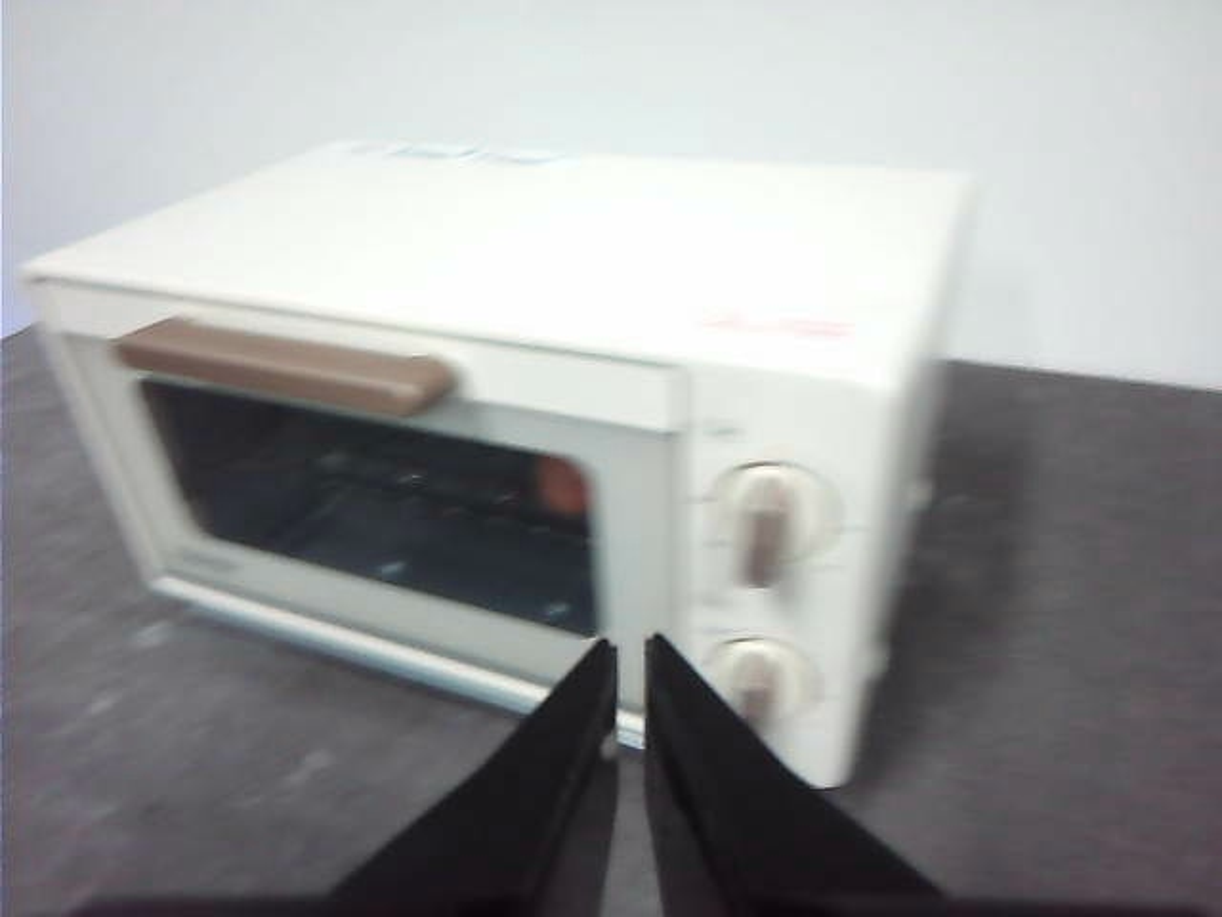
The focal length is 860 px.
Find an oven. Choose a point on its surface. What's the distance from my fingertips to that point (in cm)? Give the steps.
Where the fingertips would meet: pixel (633, 662), depth ≈ 12.3 cm
Oven: pixel (514, 381), depth ≈ 28.8 cm
Ahead = object depth − fingertip depth = 28.8 − 12.3 = 16.5 cm
Right of the fingertips ≈ -3.8 cm
Down from the fingertips ≈ -5.5 cm
Distance = √(ahead² + right² + down²) = √(16.5² + (-3.8)² + (-5.5)²) = 17.8 cm
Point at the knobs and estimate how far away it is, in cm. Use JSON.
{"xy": [768, 520], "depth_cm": 25.4}
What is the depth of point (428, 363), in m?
0.291
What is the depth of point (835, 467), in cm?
25.6
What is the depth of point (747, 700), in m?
0.298
